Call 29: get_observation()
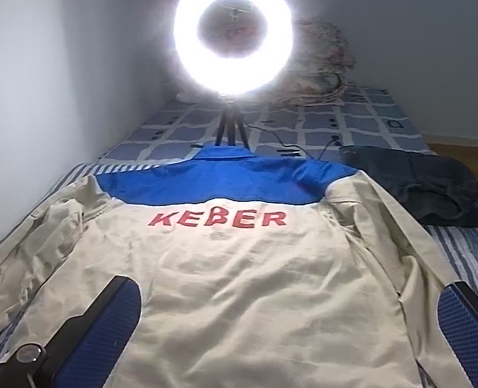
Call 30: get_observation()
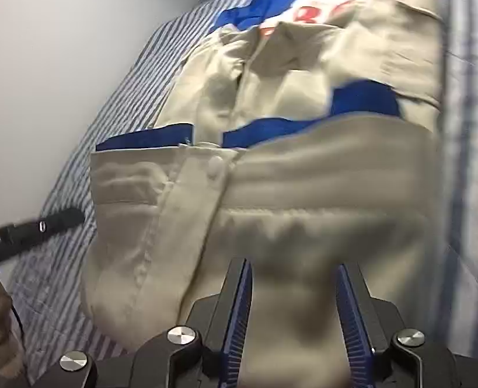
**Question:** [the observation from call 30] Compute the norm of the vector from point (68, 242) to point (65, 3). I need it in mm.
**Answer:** 517 millimeters

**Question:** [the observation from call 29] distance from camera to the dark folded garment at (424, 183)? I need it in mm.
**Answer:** 615 millimeters

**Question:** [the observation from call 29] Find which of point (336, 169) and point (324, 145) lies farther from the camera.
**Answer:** point (324, 145)

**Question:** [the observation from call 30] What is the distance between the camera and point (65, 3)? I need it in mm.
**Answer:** 620 millimeters

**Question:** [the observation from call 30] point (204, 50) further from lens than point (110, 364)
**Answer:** yes

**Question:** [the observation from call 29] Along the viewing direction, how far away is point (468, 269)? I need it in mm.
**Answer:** 483 millimeters

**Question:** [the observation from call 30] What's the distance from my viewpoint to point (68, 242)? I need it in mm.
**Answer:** 428 millimeters

